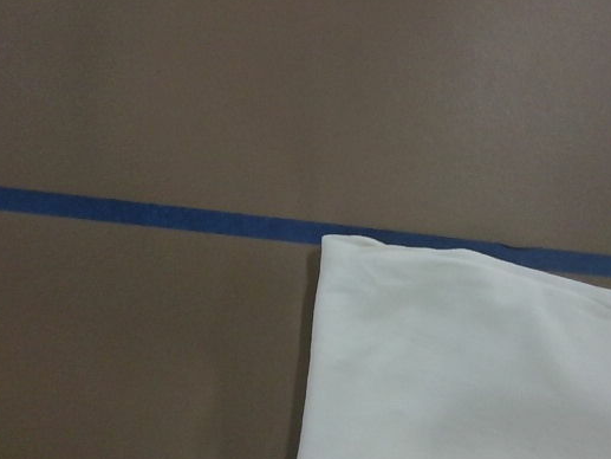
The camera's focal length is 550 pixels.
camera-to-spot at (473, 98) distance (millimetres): 244
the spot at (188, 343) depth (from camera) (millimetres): 220
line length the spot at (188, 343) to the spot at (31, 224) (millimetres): 81
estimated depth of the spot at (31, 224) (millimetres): 227
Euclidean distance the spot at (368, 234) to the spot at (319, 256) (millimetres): 22
